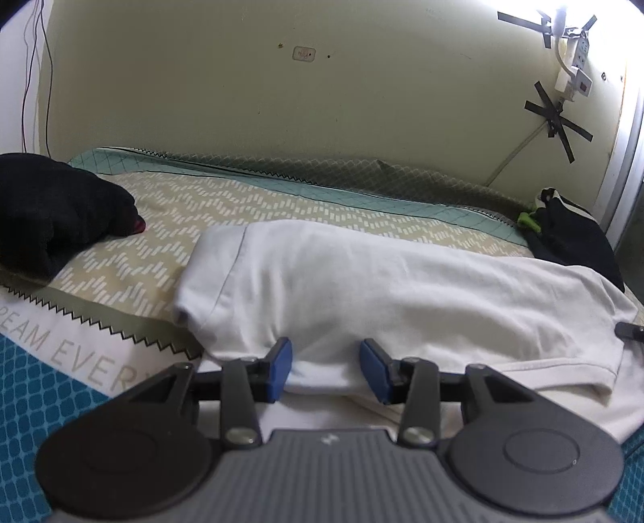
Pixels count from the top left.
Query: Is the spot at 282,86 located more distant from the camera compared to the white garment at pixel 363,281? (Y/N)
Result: Y
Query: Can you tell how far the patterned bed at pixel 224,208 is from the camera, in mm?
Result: 316 millimetres
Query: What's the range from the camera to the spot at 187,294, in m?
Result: 0.14 metres
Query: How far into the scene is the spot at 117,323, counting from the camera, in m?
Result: 0.15 metres
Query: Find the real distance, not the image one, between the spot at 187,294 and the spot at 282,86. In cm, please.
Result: 42 centimetres
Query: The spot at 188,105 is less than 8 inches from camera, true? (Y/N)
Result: N
